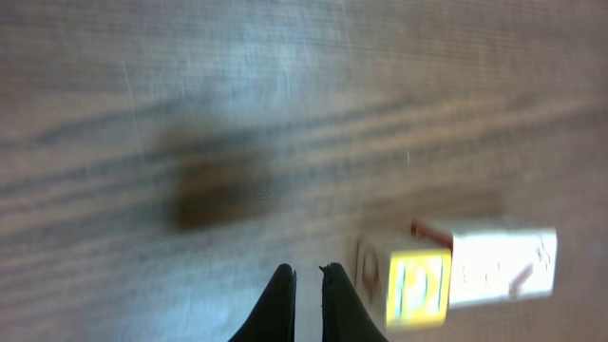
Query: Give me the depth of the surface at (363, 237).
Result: Depth: 15 cm.
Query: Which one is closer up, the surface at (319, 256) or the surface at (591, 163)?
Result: It's the surface at (319, 256).
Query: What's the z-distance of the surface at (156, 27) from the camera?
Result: Around 12 cm.
